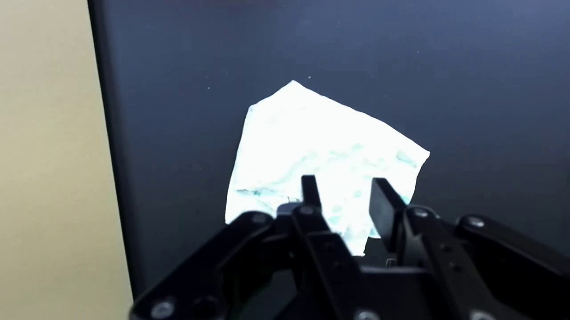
<question>i need the depth for the spot at pixel (282, 157)
No need to be exact.</question>
<answer>387 millimeters</answer>
<question>I'd like the distance from the camera to the white cloth at (307, 128). No need to be exact.</question>
<answer>391 millimeters</answer>
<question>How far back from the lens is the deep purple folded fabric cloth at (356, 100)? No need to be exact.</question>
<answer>This photo doesn't show any deep purple folded fabric cloth.</answer>
